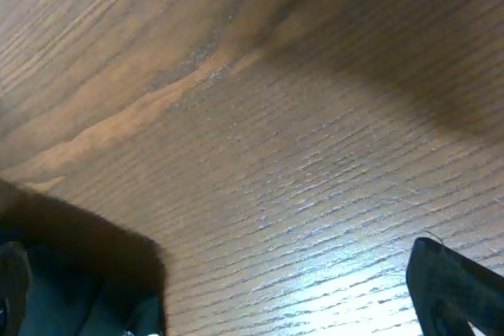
Distance the end effector must still advance to come level with the dark fabric seen at (x=85, y=310)?
A) 8.2 cm B) 5.4 cm
-> A
The dark fabric seen at (x=85, y=310), left or right of the fingertips, and how much?
A) 7.4 cm right B) 7.4 cm left
-> B
